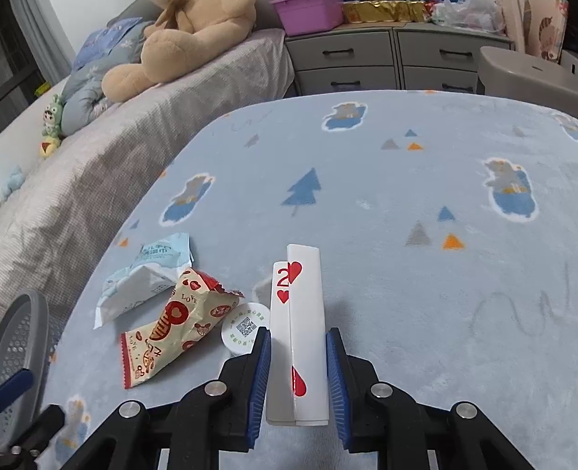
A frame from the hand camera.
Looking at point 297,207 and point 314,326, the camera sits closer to point 314,326.
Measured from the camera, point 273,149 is 342 mm away.
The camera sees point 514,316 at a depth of 134 mm.
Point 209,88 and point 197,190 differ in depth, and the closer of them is point 197,190.
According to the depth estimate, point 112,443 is 49 mm from the camera.
